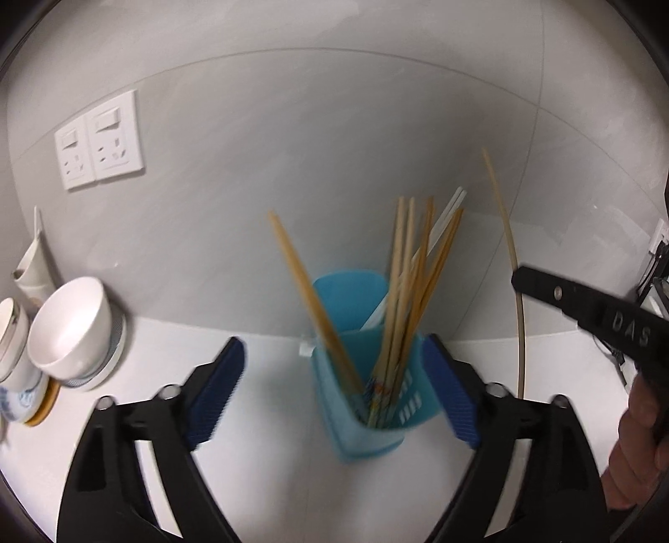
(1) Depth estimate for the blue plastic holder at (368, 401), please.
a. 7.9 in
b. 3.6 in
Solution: a
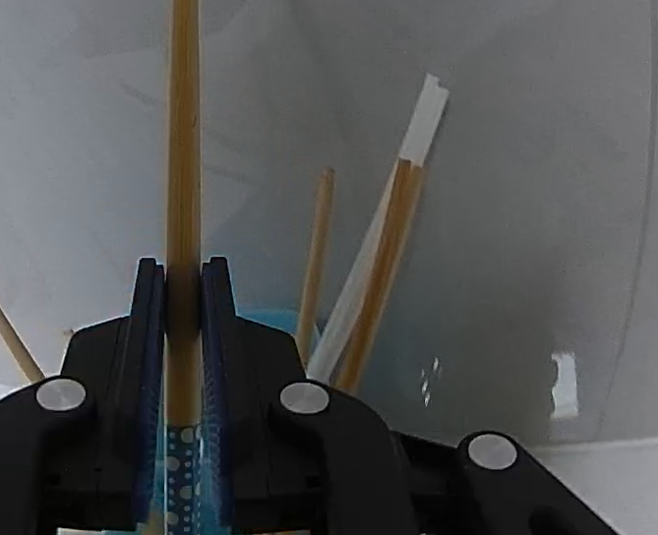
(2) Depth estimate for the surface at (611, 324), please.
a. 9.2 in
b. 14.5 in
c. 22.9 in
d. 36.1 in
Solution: a
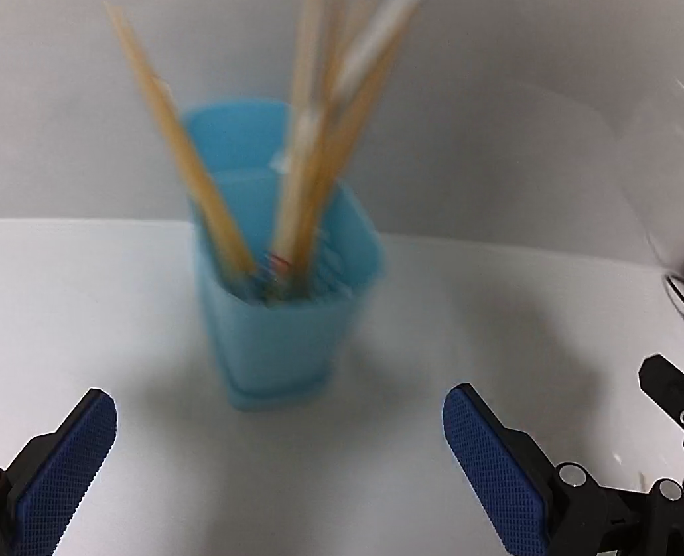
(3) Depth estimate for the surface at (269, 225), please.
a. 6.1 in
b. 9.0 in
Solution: b
